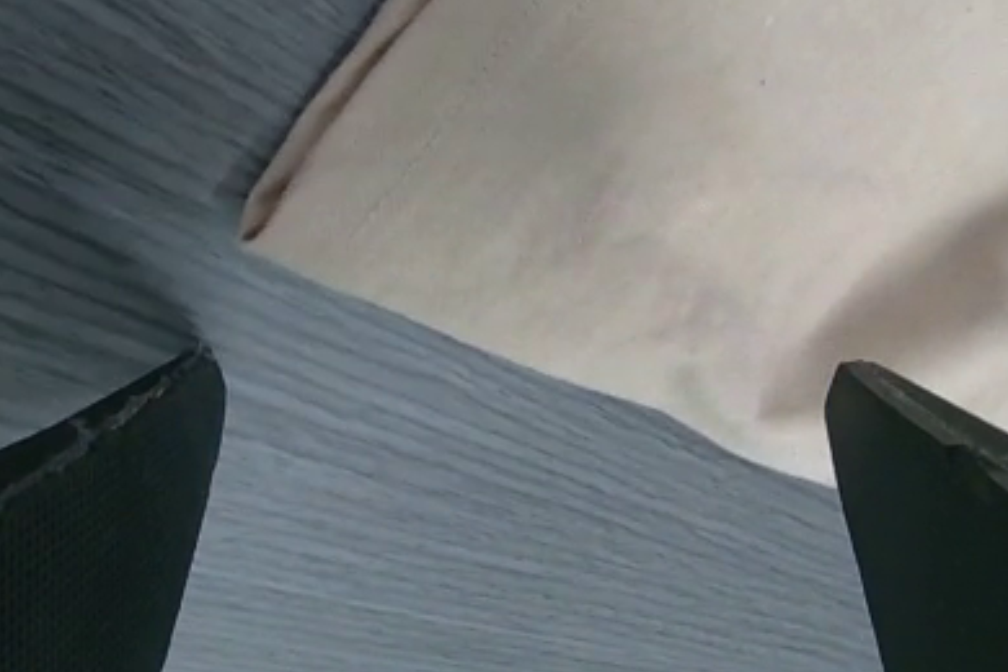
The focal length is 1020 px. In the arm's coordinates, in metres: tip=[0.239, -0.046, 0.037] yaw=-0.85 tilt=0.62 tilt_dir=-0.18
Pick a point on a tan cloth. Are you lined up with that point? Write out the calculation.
Tan cloth: at (900, 9)
Going straight down, the gripper lands at: (456, 291)
Error right in the image: about 0.091 m
Error up in the image: about 0.036 m
Image right, in the arm's axes = (cos(yaw), sin(yaw)) = (cos(-0.85), sin(-0.85)) = (0.660, -0.751)
Image up, in the arm's axes = (-sin(yaw), cos(yaw)) = (0.751, 0.660)
Move = error right * image right + error up * image up = 0.091 * (0.660, -0.751) + 0.036 * (0.751, 0.660) = (0.087, -0.045) m
Target = tip + move = (0.239, -0.046) + (0.087, -0.045) = (0.326, -0.091) m
Distance to move = sqrt(0.087^2 + (-0.045)^2) = 0.098 m
Lined up (within 0.02 m)? 0.098 >= 0.02, so no
